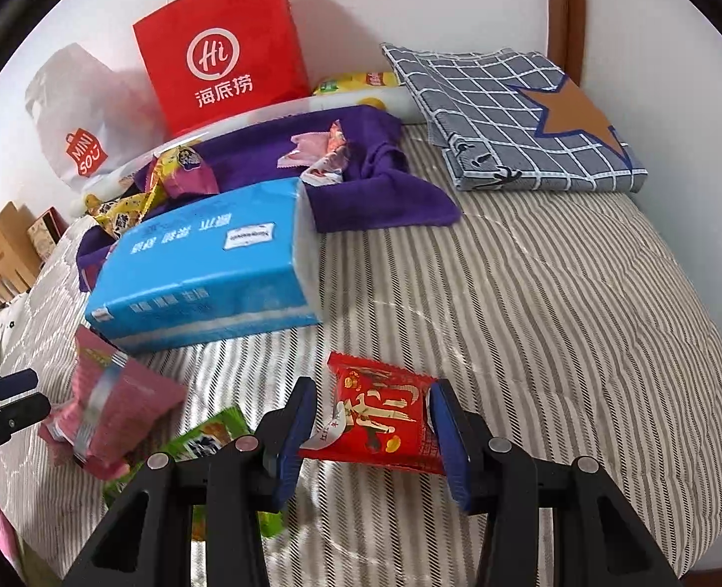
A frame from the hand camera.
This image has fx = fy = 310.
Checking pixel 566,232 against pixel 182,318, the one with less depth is pixel 182,318.
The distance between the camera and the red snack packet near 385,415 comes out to 3.7 in.
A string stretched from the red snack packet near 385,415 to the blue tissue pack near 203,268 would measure 4.4 in.
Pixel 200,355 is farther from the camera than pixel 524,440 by 2.2 in.
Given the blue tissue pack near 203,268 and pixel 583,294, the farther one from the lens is pixel 583,294.
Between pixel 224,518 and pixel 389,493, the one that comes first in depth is pixel 224,518.
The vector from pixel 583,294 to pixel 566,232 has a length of 2.6 in.
